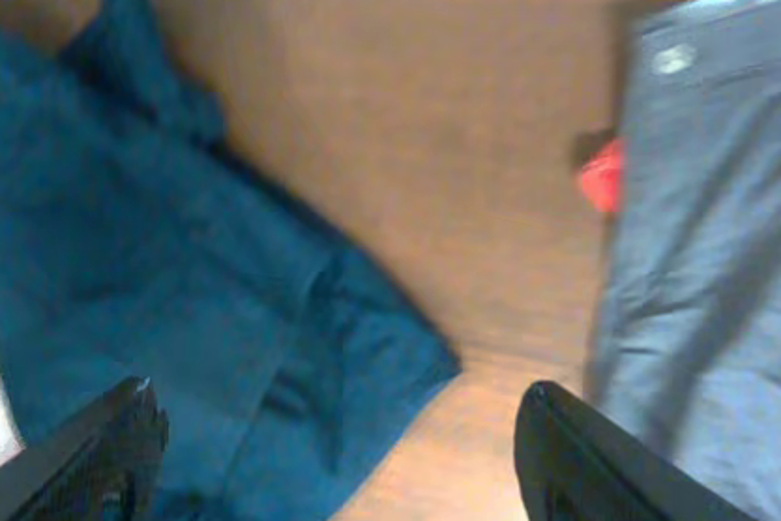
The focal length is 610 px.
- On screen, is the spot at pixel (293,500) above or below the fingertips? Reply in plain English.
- The spot at pixel (293,500) appears below the fingertips in the image.
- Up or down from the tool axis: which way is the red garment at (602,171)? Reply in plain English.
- For pointing at the red garment at (602,171), the required vertical shift in the gripper's own frame is down.
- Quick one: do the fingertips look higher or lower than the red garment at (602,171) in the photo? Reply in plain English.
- In the photo, the fingertips appear lower than the red garment at (602,171).
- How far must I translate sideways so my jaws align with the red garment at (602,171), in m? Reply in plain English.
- Taken left-right from the claw, the red garment at (602,171) is located 0.177 m to the right.
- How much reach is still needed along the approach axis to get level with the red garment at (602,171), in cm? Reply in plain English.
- The approach-axis offset between the TCP and the red garment at (602,171) is 30.7 cm.
